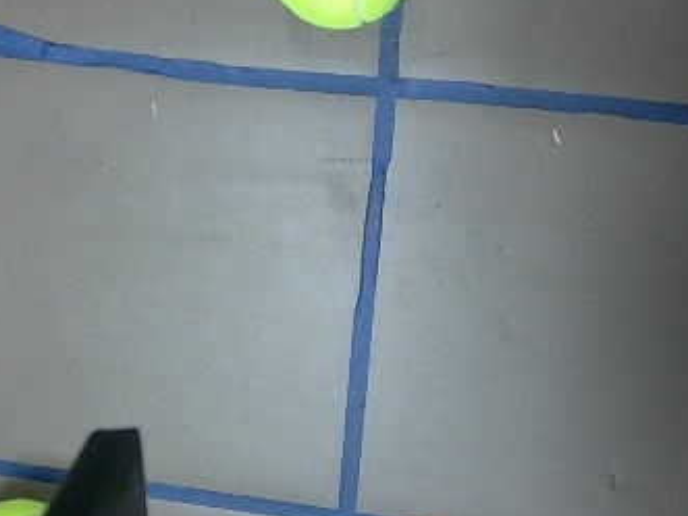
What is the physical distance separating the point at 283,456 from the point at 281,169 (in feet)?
0.520

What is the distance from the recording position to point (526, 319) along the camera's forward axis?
49.6cm

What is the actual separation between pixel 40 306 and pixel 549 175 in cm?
27.9

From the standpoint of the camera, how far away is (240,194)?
499 millimetres

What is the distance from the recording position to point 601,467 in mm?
511

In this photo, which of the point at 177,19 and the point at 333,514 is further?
the point at 333,514

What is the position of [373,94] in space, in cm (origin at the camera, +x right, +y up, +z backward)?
(1.4, 8.1, -47.6)

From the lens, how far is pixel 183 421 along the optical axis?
53.8 cm

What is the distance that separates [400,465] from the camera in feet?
1.729

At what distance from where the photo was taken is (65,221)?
517mm

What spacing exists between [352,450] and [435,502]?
0.053m

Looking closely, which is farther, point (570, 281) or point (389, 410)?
point (389, 410)

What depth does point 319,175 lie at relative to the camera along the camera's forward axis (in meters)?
0.491

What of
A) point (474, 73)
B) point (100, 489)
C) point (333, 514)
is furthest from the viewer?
point (333, 514)

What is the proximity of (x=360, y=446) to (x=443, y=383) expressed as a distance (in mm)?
58

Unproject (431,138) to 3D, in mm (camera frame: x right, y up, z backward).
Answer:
(43, 59, -477)

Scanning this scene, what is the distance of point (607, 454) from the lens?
509 millimetres

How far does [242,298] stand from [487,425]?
0.145 m

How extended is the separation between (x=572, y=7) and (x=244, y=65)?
0.162m

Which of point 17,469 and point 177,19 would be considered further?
point 17,469

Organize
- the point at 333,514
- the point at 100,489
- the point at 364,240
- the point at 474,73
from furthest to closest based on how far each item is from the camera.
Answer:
the point at 333,514
the point at 364,240
the point at 474,73
the point at 100,489

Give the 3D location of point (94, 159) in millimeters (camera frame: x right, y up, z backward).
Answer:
(-129, 51, -505)

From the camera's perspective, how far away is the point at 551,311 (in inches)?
19.38
